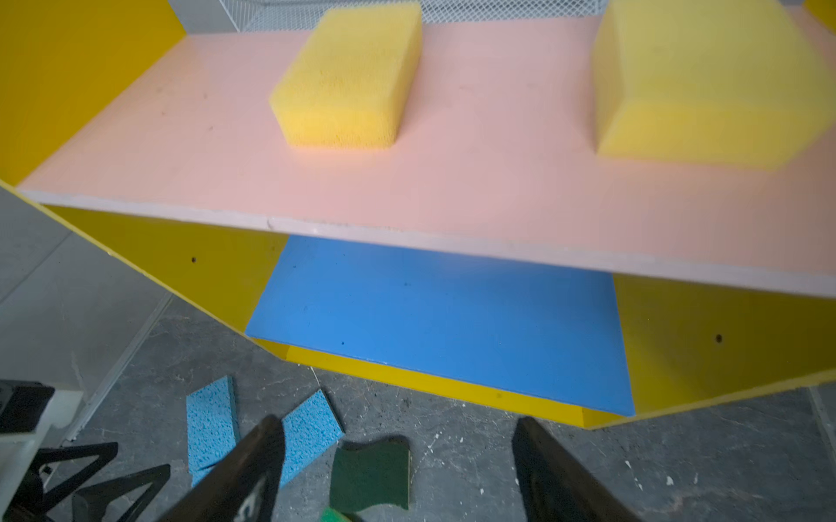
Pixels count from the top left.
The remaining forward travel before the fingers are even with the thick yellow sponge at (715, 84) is seven centimetres.
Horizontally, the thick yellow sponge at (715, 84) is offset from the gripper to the right.
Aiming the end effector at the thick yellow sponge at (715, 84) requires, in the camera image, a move up.
